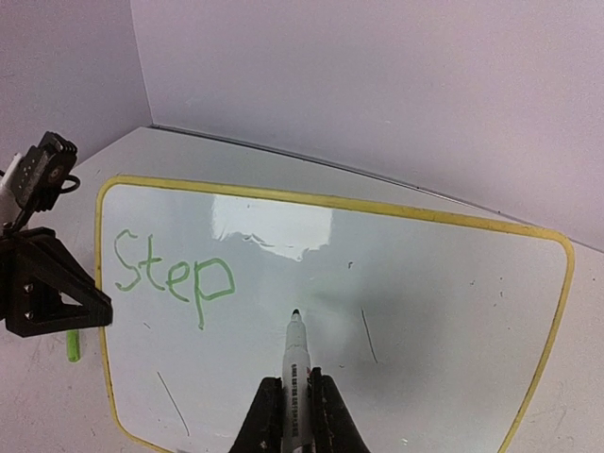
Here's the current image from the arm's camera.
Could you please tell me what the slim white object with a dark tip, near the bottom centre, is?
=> A marker pen
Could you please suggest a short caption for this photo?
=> Robot gripper at a whiteboard
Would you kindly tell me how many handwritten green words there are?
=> There is one handwritten green word.
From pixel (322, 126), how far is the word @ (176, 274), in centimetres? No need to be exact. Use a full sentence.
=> Going straight from pixel (322, 126) to the word @ (176, 274) covers 47cm.
